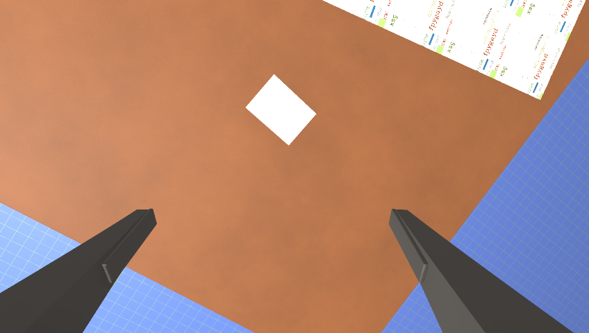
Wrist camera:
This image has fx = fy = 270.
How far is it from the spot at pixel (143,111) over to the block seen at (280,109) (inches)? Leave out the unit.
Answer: 3.8
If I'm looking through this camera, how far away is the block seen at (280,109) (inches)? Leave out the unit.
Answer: 6.8
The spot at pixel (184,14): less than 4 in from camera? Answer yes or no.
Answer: No
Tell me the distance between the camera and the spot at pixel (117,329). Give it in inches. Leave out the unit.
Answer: 38.7
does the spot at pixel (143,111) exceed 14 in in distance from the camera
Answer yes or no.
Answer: No
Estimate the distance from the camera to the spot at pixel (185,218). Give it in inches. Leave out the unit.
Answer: 7.9
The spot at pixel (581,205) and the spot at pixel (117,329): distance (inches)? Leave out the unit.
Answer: 76.9
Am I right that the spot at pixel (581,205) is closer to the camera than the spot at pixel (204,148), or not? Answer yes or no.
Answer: No
